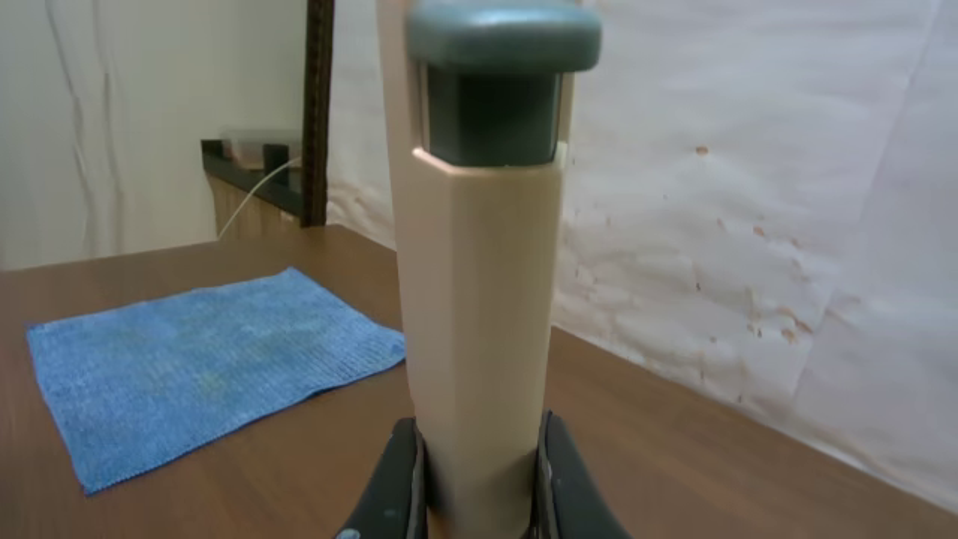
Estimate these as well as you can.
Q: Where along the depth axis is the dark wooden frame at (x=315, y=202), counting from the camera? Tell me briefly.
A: 103.3 cm or so.
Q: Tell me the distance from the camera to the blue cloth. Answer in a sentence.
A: It's roughly 44.4 cm from the lens.
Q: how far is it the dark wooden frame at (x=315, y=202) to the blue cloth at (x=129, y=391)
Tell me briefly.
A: Best guess: 64.3 cm.
